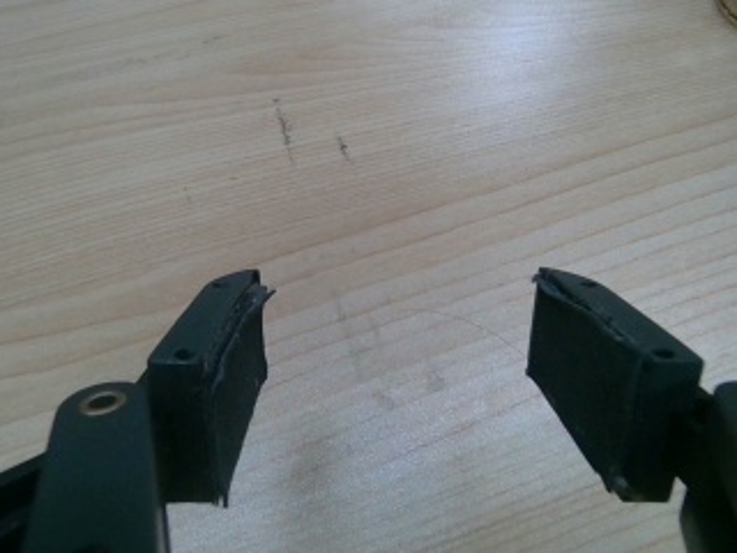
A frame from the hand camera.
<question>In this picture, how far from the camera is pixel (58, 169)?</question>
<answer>20 centimetres</answer>
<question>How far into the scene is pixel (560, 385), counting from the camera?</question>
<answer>9 centimetres</answer>
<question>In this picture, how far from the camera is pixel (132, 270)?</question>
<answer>17 centimetres</answer>
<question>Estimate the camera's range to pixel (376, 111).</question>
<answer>21 centimetres</answer>
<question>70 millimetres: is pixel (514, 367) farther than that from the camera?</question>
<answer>yes</answer>
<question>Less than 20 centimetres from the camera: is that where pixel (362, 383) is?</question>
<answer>yes</answer>
